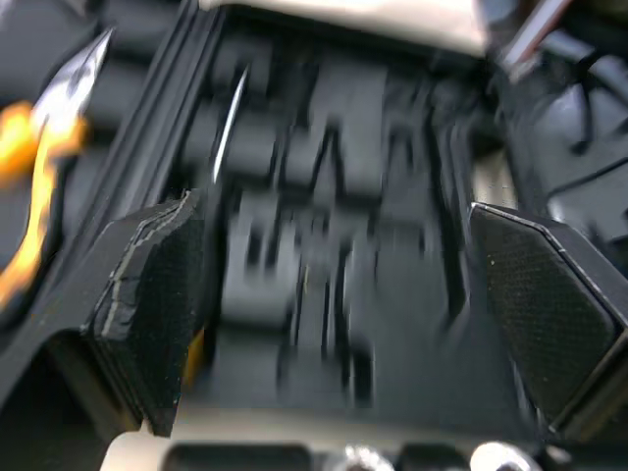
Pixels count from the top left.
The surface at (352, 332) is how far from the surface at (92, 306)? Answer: 11.1 cm
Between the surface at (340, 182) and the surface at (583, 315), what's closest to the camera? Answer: the surface at (583, 315)
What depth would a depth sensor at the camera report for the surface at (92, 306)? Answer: 5.4 cm
